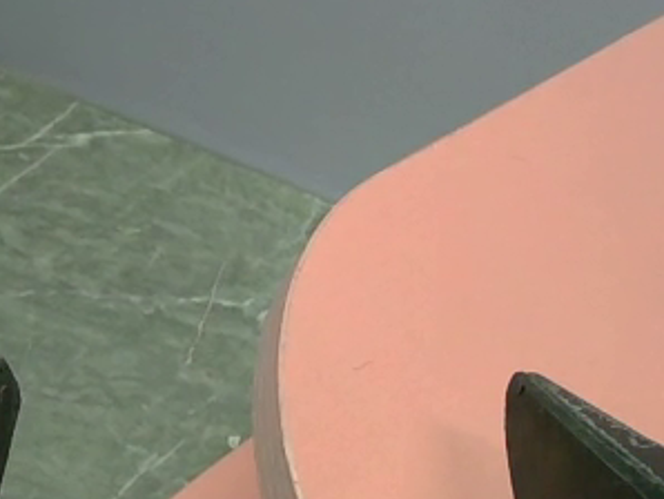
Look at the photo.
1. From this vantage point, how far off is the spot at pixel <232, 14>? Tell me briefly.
Maybe 67.9 cm.
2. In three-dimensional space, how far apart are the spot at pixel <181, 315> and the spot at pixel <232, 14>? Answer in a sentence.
It's about 23.6 cm.
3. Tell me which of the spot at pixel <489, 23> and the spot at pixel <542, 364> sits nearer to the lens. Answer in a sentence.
The spot at pixel <542, 364> is nearer the lens.
